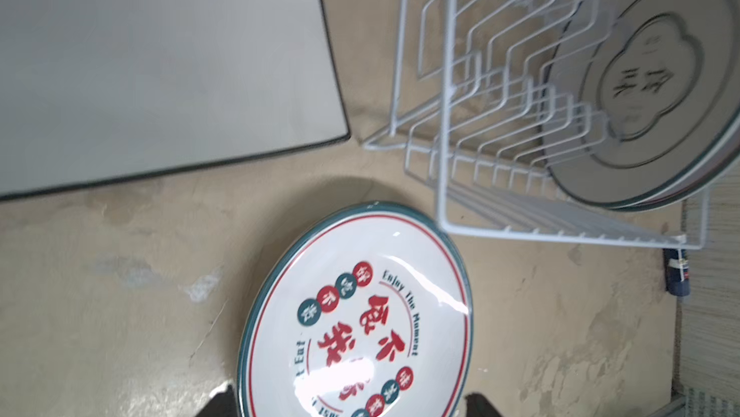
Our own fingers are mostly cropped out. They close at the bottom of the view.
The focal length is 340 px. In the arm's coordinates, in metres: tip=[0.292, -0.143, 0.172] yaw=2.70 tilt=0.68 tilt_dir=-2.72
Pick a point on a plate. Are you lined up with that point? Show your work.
Plate: pixel (353, 357)
Where the gripper would land, going straight down: (250, 320)
Gap right in the picture: about 0.082 m
Gap up in the picture: about -0.041 m
Picture right, in the arm's axes = (cos(yaw), sin(yaw)) = (cos(2.70), sin(2.70)) = (-0.904, 0.427)
Picture up, in the arm's axes = (-sin(yaw), cos(yaw)) = (-0.427, -0.904)
Move = gap right * picture right + gap up * picture up = 0.082 * (-0.904, 0.427) + (-0.041) * (-0.427, -0.904) = (-0.057, 0.072) m
Target = tip + move = (0.292, -0.143) + (-0.057, 0.072) = (0.235, -0.071) m
Distance to move = sqrt((-0.057)^2 + 0.072^2) = 0.092 m
Lined up (within 0.02 m)? 0.092 >= 0.02, so no
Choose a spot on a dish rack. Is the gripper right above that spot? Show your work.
Dish rack: pixel (480, 154)
Where the gripper would land, going straight down: (250, 320)
Gap right in the picture: about 0.226 m
Gap up in the picture: about 0.120 m
Picture right, in the arm's axes = (cos(yaw), sin(yaw)) = (cos(2.70), sin(2.70)) = (-0.904, 0.427)
Picture up, in the arm's axes = (-sin(yaw), cos(yaw)) = (-0.427, -0.904)
Move = gap right * picture right + gap up * picture up = 0.226 * (-0.904, 0.427) + 0.120 * (-0.427, -0.904) = (-0.256, -0.012) m
Target = tip + move = (0.292, -0.143) + (-0.256, -0.012) = (0.036, -0.155) m
Distance to move = sqrt((-0.256)^2 + (-0.012)^2) = 0.256 m
Lined up (within 0.02 m)? 0.256 >= 0.02, so no
